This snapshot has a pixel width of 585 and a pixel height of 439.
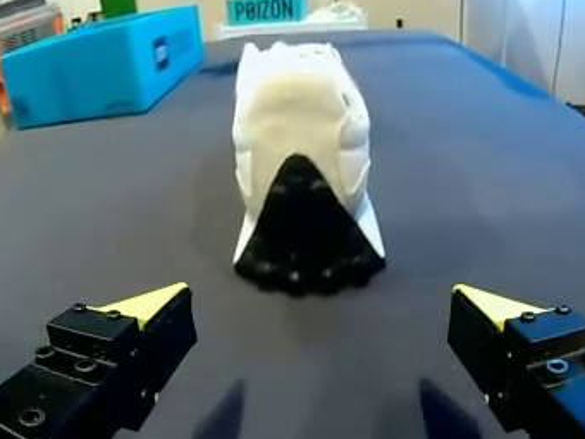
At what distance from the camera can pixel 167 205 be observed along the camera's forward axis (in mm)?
301

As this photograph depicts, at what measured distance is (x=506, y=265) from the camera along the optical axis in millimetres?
206

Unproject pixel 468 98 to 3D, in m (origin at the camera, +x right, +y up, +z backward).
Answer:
(0.250, 0.164, -0.451)

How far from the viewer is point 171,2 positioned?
2287 mm

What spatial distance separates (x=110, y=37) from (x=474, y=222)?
51.2 cm

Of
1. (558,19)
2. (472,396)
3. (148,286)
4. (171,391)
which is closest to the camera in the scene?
(472,396)

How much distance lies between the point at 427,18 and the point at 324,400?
2303 mm

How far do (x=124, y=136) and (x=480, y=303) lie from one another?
46.0 centimetres

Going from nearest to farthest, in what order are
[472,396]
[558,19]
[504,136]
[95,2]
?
[472,396], [504,136], [558,19], [95,2]

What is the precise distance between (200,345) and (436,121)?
35.4cm

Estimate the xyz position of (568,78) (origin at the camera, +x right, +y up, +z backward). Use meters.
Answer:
(1.983, 0.927, -1.909)

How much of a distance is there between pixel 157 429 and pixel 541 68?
9.014 ft

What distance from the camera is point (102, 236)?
27.0cm

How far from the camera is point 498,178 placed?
0.940 ft

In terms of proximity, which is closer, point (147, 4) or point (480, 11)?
point (480, 11)

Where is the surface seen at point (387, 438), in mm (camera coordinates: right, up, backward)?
(39, -99, -137)

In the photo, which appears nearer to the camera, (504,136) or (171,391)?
(171,391)

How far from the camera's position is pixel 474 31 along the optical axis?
1.837 m

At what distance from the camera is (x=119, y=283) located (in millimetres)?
228

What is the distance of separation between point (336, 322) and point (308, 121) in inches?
4.27

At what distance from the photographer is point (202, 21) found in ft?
7.669

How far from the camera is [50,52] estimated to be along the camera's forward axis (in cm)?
44.2

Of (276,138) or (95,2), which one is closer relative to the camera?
(276,138)
